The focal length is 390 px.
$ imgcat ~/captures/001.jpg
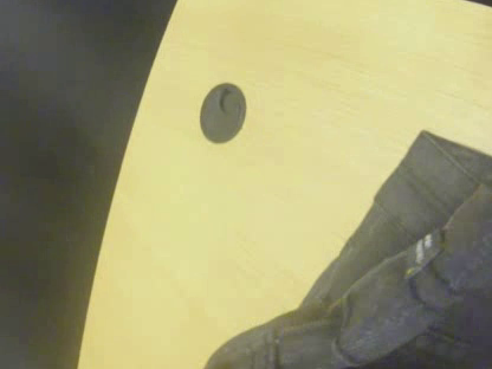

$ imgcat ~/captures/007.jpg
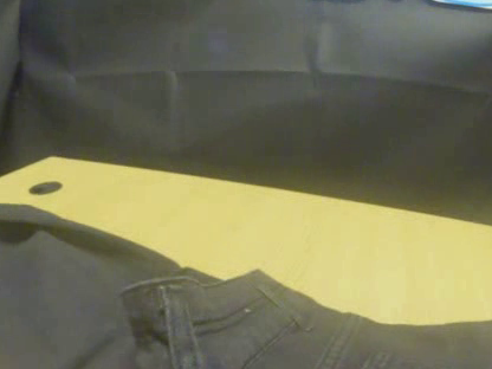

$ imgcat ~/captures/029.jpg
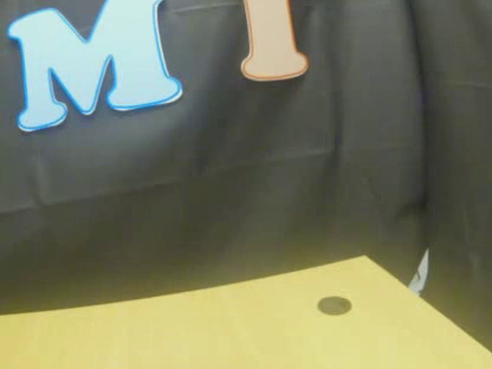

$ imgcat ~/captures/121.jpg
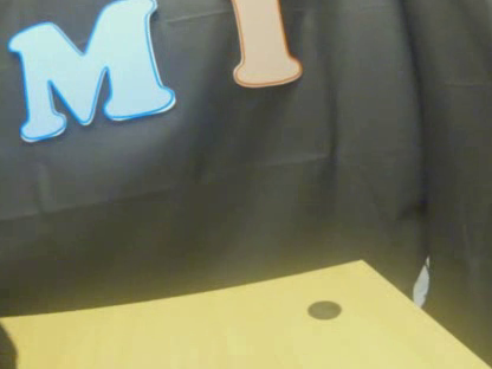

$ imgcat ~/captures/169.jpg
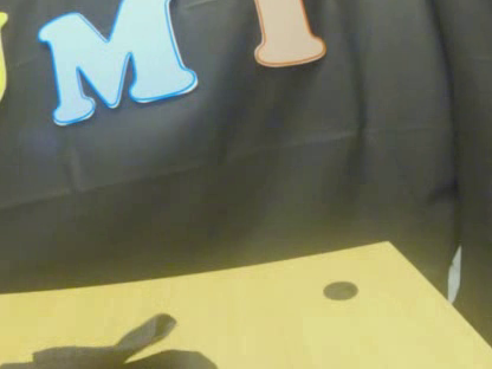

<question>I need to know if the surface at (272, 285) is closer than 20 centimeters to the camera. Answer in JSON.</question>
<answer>{"value": false}</answer>
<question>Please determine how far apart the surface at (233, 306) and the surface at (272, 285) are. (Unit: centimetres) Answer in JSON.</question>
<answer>{"value_cm": 8.3}</answer>
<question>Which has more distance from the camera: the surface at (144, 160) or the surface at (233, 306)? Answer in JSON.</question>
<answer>{"value": "surface at (144, 160)"}</answer>
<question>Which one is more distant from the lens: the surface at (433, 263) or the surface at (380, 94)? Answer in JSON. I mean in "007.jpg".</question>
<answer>{"value": "surface at (380, 94)"}</answer>
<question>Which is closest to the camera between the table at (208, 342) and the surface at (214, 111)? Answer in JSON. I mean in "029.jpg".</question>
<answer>{"value": "table at (208, 342)"}</answer>
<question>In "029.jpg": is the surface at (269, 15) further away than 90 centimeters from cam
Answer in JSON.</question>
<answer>{"value": false}</answer>
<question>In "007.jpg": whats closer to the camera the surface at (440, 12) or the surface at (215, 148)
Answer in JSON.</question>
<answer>{"value": "surface at (440, 12)"}</answer>
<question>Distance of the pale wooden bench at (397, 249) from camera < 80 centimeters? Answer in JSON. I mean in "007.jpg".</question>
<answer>{"value": true}</answer>
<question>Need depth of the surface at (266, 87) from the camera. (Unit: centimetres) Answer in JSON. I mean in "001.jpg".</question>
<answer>{"value_cm": 28.7}</answer>
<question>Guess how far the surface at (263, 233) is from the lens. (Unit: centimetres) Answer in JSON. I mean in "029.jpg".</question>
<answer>{"value_cm": 76.8}</answer>
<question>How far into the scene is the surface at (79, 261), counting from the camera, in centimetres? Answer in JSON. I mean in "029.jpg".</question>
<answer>{"value_cm": 67.7}</answer>
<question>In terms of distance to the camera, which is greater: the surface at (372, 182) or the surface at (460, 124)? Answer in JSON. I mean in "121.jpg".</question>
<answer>{"value": "surface at (372, 182)"}</answer>
